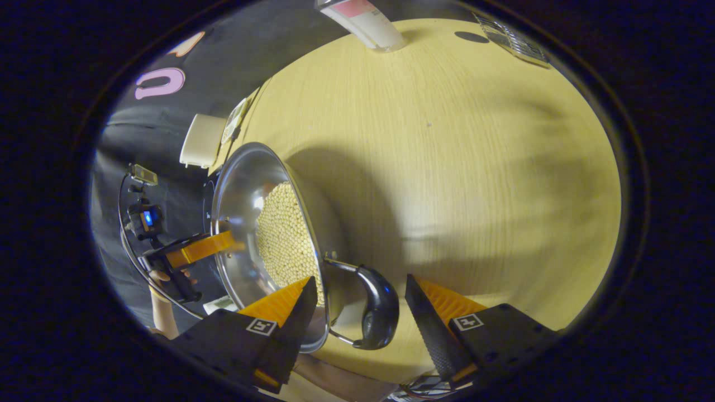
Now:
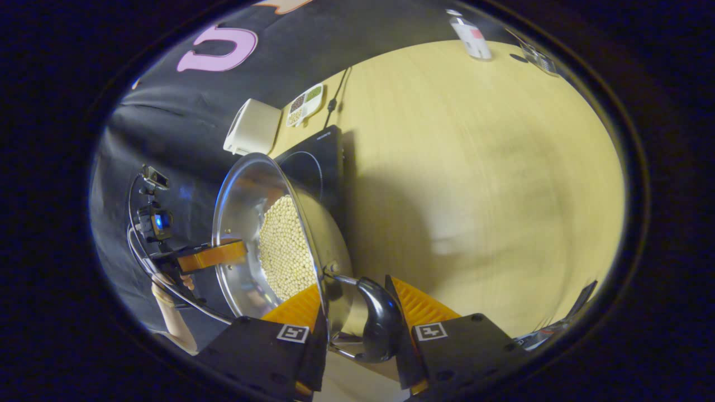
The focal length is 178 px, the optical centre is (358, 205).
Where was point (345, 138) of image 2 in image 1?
hidden
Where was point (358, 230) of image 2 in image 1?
hidden
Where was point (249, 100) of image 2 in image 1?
[196, 116]
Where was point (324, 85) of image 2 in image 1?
[248, 100]
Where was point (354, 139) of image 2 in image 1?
hidden
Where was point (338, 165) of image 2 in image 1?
hidden
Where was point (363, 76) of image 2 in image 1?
[270, 92]
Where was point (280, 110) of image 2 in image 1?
[222, 123]
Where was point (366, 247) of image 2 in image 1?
hidden
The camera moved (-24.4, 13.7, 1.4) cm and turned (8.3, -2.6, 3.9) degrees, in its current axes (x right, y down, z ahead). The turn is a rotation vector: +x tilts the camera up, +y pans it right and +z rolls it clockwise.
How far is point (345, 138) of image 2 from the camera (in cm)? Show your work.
In image 1: hidden, so can't triangulate
Depth ≈ 36.7 cm
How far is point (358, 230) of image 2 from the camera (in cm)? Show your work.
In image 1: hidden, so can't triangulate
Depth ≈ 32.0 cm
